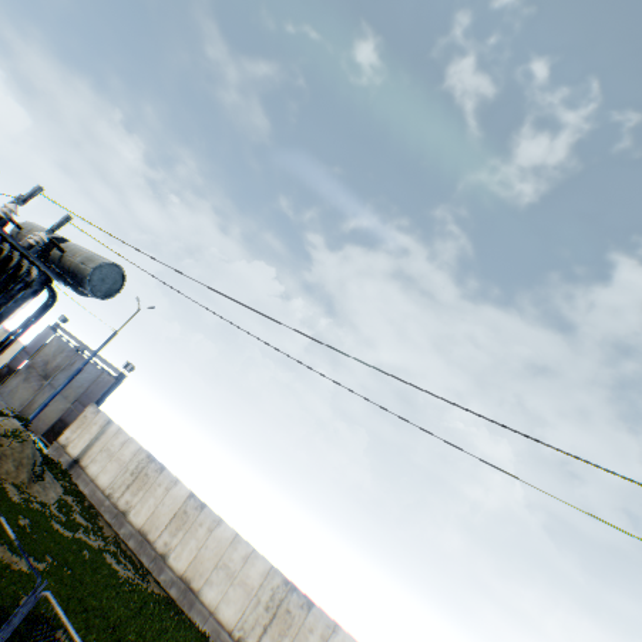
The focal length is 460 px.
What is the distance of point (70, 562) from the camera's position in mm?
17790

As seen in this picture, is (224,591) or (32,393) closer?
(224,591)

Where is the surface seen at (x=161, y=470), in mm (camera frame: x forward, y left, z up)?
(26429, 8721, -7995)

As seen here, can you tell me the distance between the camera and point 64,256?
9.76m

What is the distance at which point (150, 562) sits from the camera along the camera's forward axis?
23.6 m

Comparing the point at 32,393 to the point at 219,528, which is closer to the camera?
the point at 219,528

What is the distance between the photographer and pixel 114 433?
29.1m

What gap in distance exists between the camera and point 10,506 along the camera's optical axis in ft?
59.6

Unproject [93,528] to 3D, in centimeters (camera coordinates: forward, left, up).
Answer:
(2344, 1087, -975)

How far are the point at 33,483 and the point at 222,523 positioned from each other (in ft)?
29.4

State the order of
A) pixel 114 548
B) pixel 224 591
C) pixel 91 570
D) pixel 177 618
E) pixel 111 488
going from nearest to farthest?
pixel 91 570 → pixel 177 618 → pixel 224 591 → pixel 114 548 → pixel 111 488

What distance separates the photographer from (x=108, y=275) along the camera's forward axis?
944 cm

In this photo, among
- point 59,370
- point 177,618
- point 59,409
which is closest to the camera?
point 177,618

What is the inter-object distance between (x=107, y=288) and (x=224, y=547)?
56.9ft

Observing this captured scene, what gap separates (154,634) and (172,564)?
6374mm

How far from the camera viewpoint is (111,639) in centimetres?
1509

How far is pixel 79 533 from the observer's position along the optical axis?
21.5 m

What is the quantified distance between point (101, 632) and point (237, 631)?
737 centimetres

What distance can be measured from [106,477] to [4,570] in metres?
13.7

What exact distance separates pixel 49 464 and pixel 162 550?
30.8 feet

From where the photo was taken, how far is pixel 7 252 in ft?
25.4

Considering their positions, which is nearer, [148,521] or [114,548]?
[114,548]

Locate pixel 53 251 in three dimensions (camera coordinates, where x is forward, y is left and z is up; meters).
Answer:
(10.07, 5.83, 1.60)
